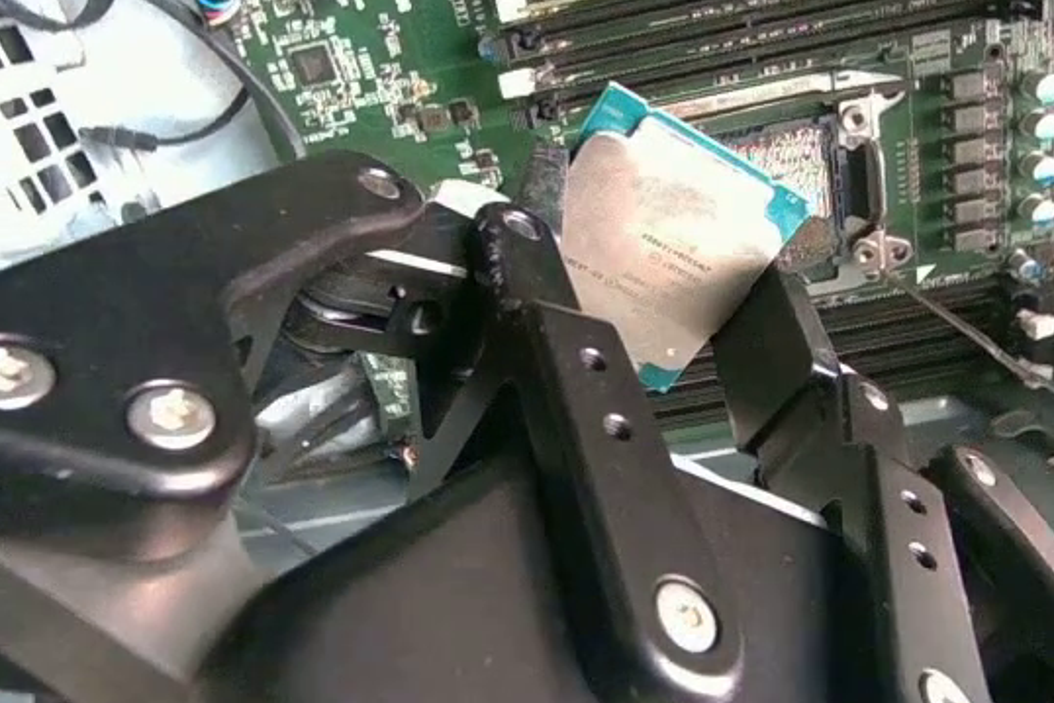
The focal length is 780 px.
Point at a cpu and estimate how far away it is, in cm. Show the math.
Location: (676, 235)
Endpoints: (568, 165), (739, 303)
Span in pixels = √((739 − 568)² + (303 − 165)²) = 220 px
True span ≈ 4.1 cm
Distance from the camera = focal length × true span / span in pixels = 780 × 4.1 / 220 = 14.5 cm
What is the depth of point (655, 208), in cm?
13.6
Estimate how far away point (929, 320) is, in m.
0.276
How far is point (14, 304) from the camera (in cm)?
6.1
